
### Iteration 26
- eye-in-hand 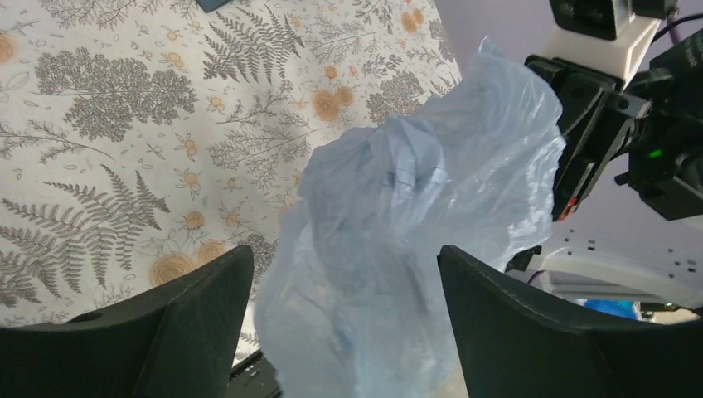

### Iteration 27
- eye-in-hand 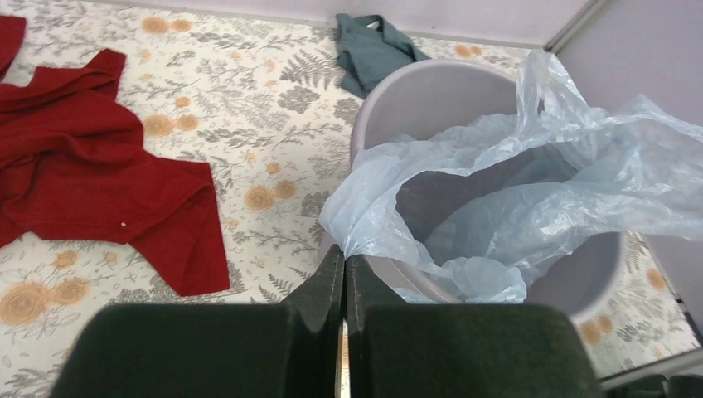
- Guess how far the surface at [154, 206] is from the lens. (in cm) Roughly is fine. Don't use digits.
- forty-four centimetres
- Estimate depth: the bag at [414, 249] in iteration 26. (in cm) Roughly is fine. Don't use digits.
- sixteen centimetres
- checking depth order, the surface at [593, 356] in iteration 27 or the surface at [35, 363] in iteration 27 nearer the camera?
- the surface at [35, 363] in iteration 27
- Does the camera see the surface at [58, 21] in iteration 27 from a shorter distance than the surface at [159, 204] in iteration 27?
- no
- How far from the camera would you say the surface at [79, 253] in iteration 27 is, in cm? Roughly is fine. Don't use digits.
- forty-one centimetres
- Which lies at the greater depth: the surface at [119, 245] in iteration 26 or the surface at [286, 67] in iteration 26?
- the surface at [286, 67] in iteration 26
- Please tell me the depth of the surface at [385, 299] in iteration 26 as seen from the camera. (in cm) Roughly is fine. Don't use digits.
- sixteen centimetres
